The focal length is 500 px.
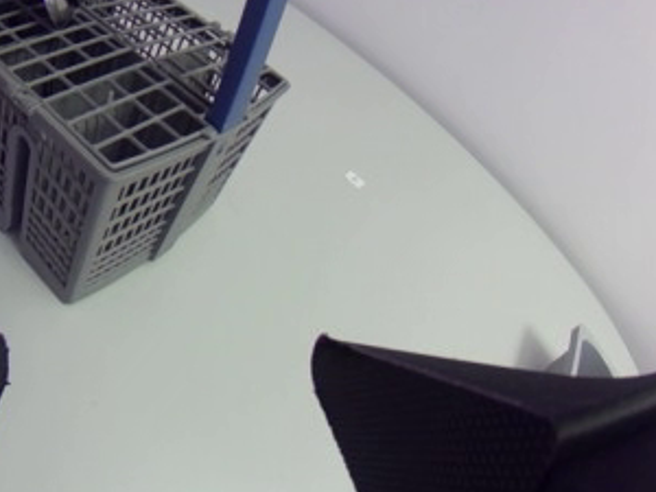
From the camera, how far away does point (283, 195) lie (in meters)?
0.413

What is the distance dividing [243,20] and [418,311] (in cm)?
29.7

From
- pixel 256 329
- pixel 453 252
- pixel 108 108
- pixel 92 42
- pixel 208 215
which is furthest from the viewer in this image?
pixel 453 252

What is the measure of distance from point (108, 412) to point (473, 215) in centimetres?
46.8

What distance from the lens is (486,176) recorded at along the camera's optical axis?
0.674m

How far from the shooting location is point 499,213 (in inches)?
24.88

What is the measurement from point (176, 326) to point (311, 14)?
1.915 ft

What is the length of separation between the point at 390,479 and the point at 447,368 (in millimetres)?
22

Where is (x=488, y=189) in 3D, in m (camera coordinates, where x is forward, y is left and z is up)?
(0.653, -0.223, 0.072)

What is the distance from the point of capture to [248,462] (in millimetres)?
266

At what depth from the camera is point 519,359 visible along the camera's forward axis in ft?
1.550

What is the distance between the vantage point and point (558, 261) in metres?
0.661

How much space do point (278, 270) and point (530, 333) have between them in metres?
0.314

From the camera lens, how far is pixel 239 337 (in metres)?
0.310

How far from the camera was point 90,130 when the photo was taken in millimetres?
193

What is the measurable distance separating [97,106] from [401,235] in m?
0.331

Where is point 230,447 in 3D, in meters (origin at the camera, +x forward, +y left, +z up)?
(0.265, 0.050, -0.115)

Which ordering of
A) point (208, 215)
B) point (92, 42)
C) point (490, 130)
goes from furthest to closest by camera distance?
point (490, 130) > point (208, 215) > point (92, 42)

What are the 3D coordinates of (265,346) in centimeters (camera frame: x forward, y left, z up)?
(31.8, 3.9, -6.5)

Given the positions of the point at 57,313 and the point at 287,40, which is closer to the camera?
the point at 57,313

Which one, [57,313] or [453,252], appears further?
[453,252]

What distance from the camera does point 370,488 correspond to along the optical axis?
84 millimetres
